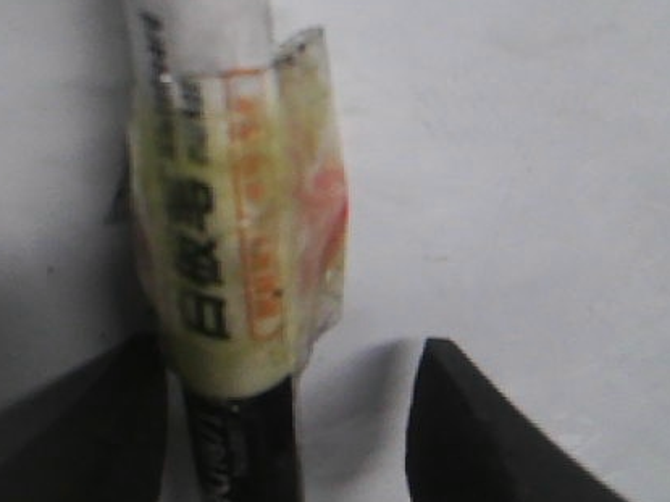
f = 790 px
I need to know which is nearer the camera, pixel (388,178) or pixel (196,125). pixel (196,125)
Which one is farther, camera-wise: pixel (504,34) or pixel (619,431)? pixel (619,431)
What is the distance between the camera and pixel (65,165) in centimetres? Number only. 10.4
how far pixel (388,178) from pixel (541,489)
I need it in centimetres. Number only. 5.3
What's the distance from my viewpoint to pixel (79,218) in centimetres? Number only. 10.8
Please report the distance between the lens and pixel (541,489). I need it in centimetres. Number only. 8.1
